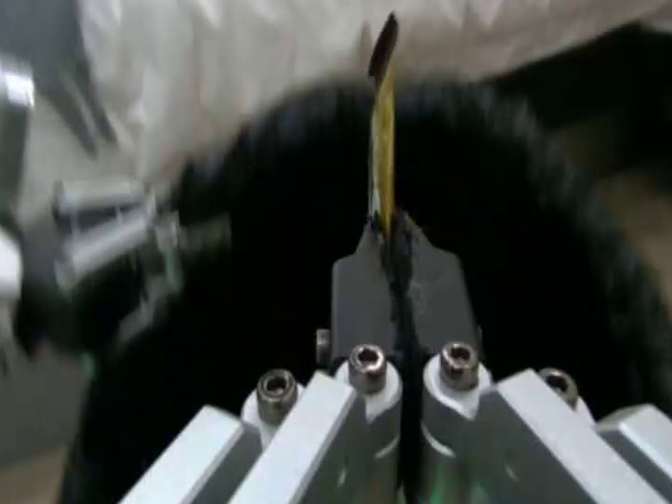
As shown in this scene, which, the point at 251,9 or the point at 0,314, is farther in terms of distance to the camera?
the point at 251,9

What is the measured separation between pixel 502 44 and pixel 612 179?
618 millimetres

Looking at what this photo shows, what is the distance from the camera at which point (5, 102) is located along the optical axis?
0.600 feet

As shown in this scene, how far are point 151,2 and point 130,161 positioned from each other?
152 millimetres

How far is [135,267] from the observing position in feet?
0.713

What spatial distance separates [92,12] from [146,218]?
451mm

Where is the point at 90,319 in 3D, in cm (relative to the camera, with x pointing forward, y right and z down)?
(20.8, -11.2, 2.3)

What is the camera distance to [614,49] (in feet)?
2.962

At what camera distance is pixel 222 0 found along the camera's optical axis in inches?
22.86

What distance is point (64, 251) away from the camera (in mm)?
199

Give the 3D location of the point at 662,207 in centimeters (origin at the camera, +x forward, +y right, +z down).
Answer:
(101.3, 74.7, -7.6)

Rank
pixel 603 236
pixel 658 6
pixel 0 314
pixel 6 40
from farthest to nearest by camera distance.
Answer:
pixel 658 6 → pixel 6 40 → pixel 0 314 → pixel 603 236

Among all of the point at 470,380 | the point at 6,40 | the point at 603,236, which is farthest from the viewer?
the point at 6,40

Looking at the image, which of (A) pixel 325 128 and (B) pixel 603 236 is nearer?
(B) pixel 603 236

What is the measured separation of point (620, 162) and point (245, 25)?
106.9 cm

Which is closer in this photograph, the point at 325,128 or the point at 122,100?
the point at 325,128

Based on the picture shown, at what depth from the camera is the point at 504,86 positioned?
83.1 cm

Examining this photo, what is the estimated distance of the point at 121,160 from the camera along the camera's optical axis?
0.589 meters

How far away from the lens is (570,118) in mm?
931

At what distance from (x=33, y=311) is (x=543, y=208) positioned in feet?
0.704

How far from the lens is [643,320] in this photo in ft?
0.485

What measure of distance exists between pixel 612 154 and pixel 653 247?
1.060ft

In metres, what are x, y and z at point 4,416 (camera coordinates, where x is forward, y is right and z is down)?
(0.705, -0.514, 0.191)
